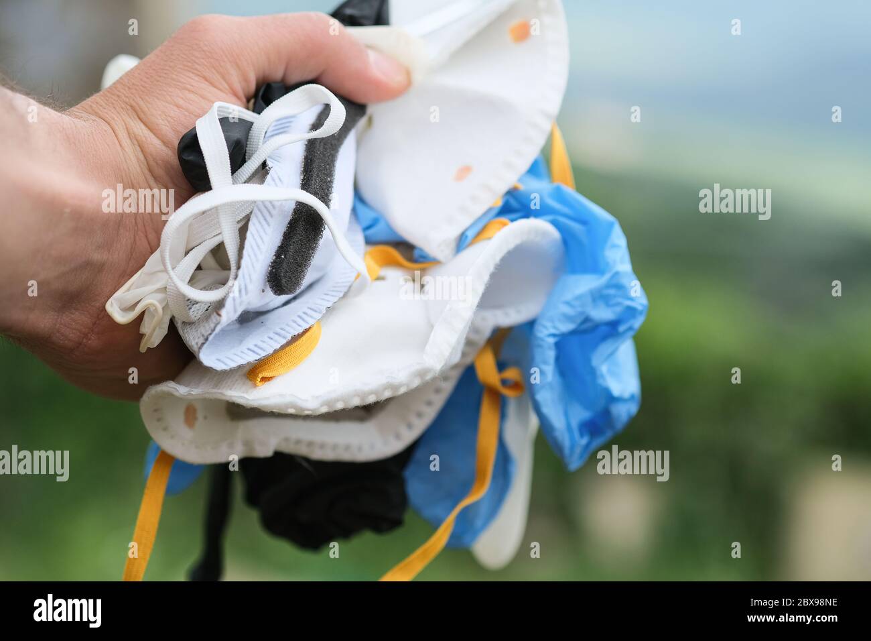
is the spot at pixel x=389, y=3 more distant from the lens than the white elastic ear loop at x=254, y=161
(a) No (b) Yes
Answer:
b
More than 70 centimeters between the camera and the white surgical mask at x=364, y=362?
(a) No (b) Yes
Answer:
a
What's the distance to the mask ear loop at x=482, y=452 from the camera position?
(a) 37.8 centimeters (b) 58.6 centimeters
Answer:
a
